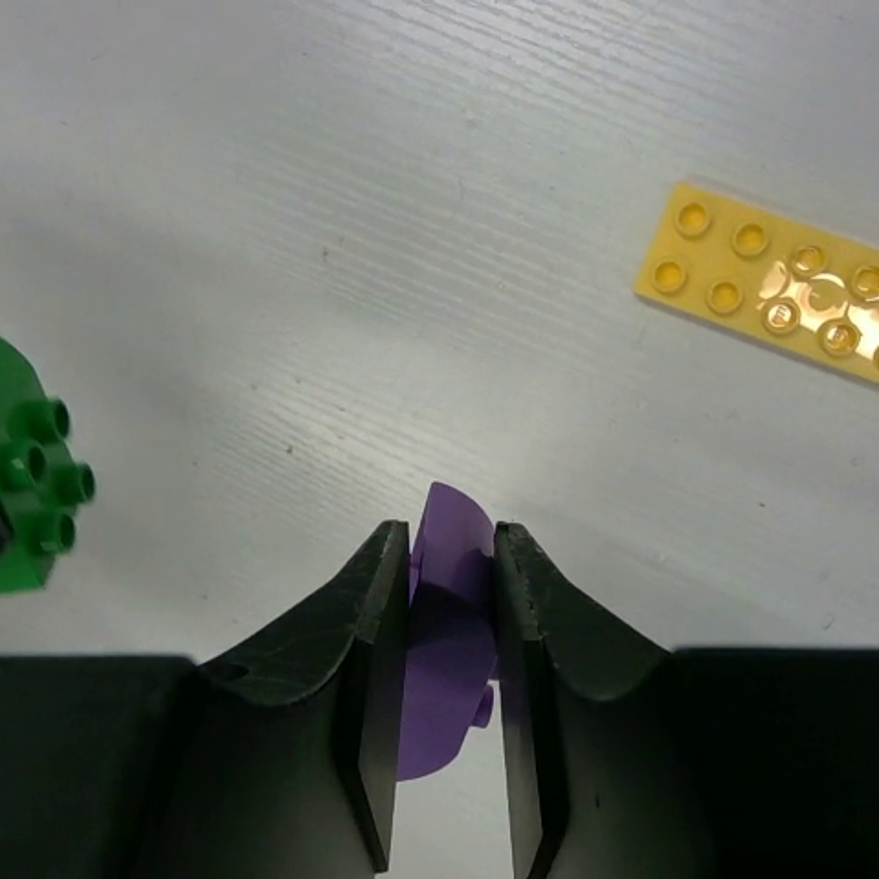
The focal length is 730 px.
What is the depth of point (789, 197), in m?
0.195
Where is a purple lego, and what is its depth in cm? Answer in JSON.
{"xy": [450, 661], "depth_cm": 13.7}
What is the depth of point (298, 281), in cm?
23.8
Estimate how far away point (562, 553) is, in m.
0.236
